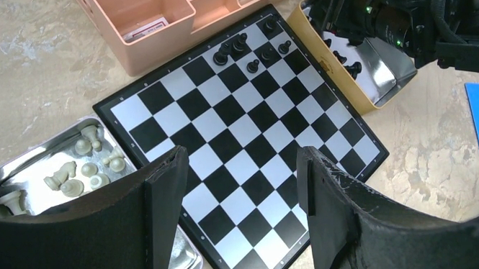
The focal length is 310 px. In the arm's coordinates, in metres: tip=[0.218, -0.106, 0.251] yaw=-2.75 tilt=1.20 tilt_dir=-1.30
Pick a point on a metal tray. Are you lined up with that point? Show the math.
Metal tray: pixel (19, 176)
Going straight down, the gripper lands at: (193, 187)
Gap right in the picture: about -0.173 m
Gap up in the picture: about 0.005 m
Picture right, in the arm's axes = (cos(yaw), sin(yaw)) = (cos(-2.75), sin(-2.75)) = (-0.924, -0.382)
Picture up, in the arm's axes = (-sin(yaw), cos(yaw)) = (0.382, -0.924)
Move = gap right * picture right + gap up * picture up = -0.173 * (-0.924, -0.382) + 0.005 * (0.382, -0.924) = (0.162, 0.061) m
Target = tip + move = (0.218, -0.106) + (0.162, 0.061) = (0.380, -0.045) m
Distance to move = sqrt(0.162^2 + 0.061^2) = 0.173 m
Lined up (within 0.02 m)? 0.173 >= 0.02, so no
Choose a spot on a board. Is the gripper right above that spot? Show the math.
Board: pixel (239, 115)
Going straight down, the gripper lands at: (193, 187)
Gap right in the picture: about 0.050 m
Gap up in the picture: about 0.090 m
Picture right, in the arm's axes = (cos(yaw), sin(yaw)) = (cos(-2.75), sin(-2.75)) = (-0.924, -0.382)
Picture up, in the arm's axes = (-sin(yaw), cos(yaw)) = (0.382, -0.924)
Move = gap right * picture right + gap up * picture up = 0.050 * (-0.924, -0.382) + 0.090 * (0.382, -0.924) = (-0.012, -0.102) m
Target = tip + move = (0.218, -0.106) + (-0.012, -0.102) = (0.206, -0.208) m
Distance to move = sqrt((-0.012)^2 + (-0.102)^2) = 0.103 m
Lined up (within 0.02 m)? 0.103 >= 0.02, so no
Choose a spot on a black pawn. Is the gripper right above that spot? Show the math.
Black pawn: pixel (284, 47)
Going straight down, the gripper lands at: (193, 187)
Gap right in the picture: about 0.109 m
Gap up in the picture: about 0.194 m
Picture right, in the arm's axes = (cos(yaw), sin(yaw)) = (cos(-2.75), sin(-2.75)) = (-0.924, -0.382)
Picture up, in the arm's axes = (-sin(yaw), cos(yaw)) = (0.382, -0.924)
Move = gap right * picture right + gap up * picture up = 0.109 * (-0.924, -0.382) + 0.194 * (0.382, -0.924) = (-0.027, -0.221) m
Target = tip + move = (0.218, -0.106) + (-0.027, -0.221) = (0.191, -0.327) m
Distance to move = sqrt((-0.027)^2 + (-0.221)^2) = 0.223 m
Lined up (within 0.02 m)? 0.223 >= 0.02, so no
